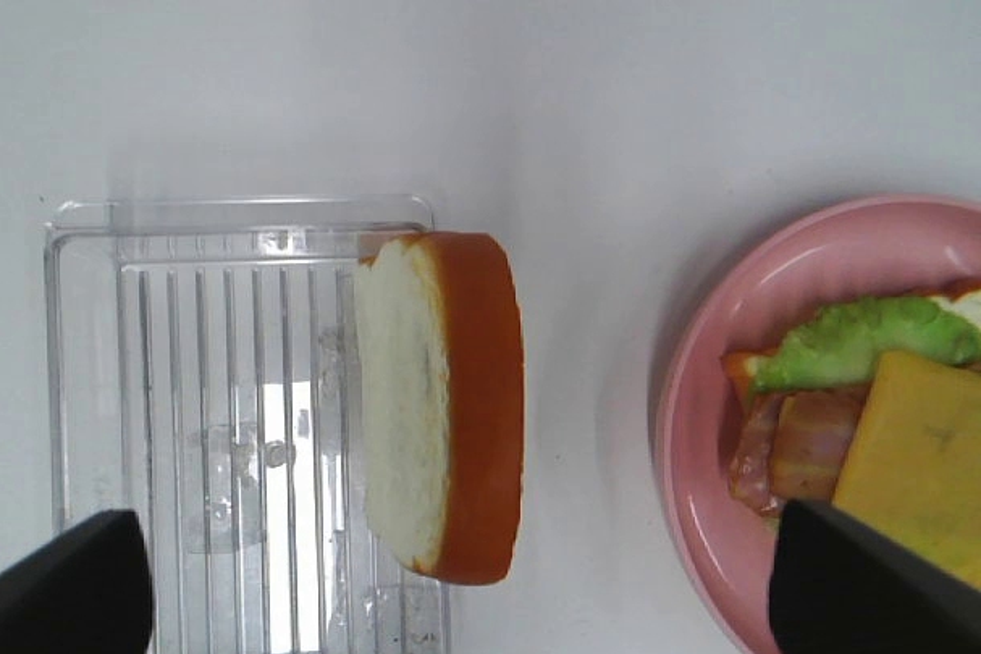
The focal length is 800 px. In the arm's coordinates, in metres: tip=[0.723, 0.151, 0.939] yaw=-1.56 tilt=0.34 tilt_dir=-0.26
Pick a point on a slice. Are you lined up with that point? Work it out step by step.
Slice: pixel (437, 307)
Spot straight below the gripper: (422, 461)
Error right in the picture ≈ 0.003 m
Error up in the picture ≈ 0.040 m
Picture right, in the arm's axes = (cos(yaw), sin(yaw)) = (cos(-1.56), sin(-1.56)) = (0.011, -1.000)
Picture up, in the arm's axes = (-sin(yaw), cos(yaw)) = (1.000, 0.011)
Move = error right × picture right + error up × picture up = 0.003 × (0.011, -1.000) + 0.040 × (1.000, 0.011) = (0.040, -0.003) m
Goal = tip + move = (0.723, 0.151) + (0.040, -0.003) = (0.763, 0.148) m
Length of the move = √(0.040² + (-0.003)²) = 0.040 m
Lined up (within 0.02 m)? 0.040 ≥ 0.02, so no
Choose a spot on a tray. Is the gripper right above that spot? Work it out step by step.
Tray: pixel (202, 327)
Spot straight below the gripper: (422, 461)
Error right in the picture ≈ -0.081 m
Error up in the picture ≈ 0.032 m
Picture right, in the arm's axes = (cos(yaw), sin(yaw)) = (cos(-1.56), sin(-1.56)) = (0.011, -1.000)
Picture up, in the arm's axes = (-sin(yaw), cos(yaw)) = (1.000, 0.011)
Move = error right × picture right + error up × picture up = -0.081 × (0.011, -1.000) + 0.032 × (1.000, 0.011) = (0.031, 0.081) m
Goal = tip + move = (0.723, 0.151) + (0.031, 0.081) = (0.754, 0.232) m
Length of the move = √(0.031² + 0.081²) = 0.087 m
Lined up (within 0.02 m)? 0.087 ≥ 0.02, so no
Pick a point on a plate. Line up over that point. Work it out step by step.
Plate: pixel (881, 243)
Spot straight below the gripper: (422, 461)
Error right in the picture ≈ 0.198 m
Error up in the picture ≈ 0.072 m
Picture right, in the arm's axes = (cos(yaw), sin(yaw)) = (cos(-1.56), sin(-1.56)) = (0.011, -1.000)
Picture up, in the arm's axes = (-sin(yaw), cos(yaw)) = (1.000, 0.011)
Move = error right × picture right + error up × picture up = 0.198 × (0.011, -1.000) + 0.072 × (1.000, 0.011) = (0.074, -0.197) m
Goal = tip + move = (0.723, 0.151) + (0.074, -0.197) = (0.797, -0.046) m
Length of the move = √(0.074² + (-0.197)²) = 0.210 m
Already lined up (within 0.02 m)? 0.210 ≥ 0.02, so no
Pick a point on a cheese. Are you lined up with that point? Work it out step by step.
Cheese: pixel (910, 475)
Spot straight below the gripper: (422, 461)
Error right in the picture ≈ 0.194 m
Error up in the picture ≈ -0.020 m
Picture right, in the arm's axes = (cos(yaw), sin(yaw)) = (cos(-1.56), sin(-1.56)) = (0.011, -1.000)
Picture up, in the arm's axes = (-sin(yaw), cos(yaw)) = (1.000, 0.011)
Move = error right × picture right + error up × picture up = 0.194 × (0.011, -1.000) + (-0.020) × (1.000, 0.011) = (-0.018, -0.194) m
Goal = tip + move = (0.723, 0.151) + (-0.018, -0.194) = (0.705, -0.043) m
Length of the move = √((-0.018)² + (-0.194)²) = 0.195 m
Lined up (within 0.02 m)? 0.195 ≥ 0.02, so no
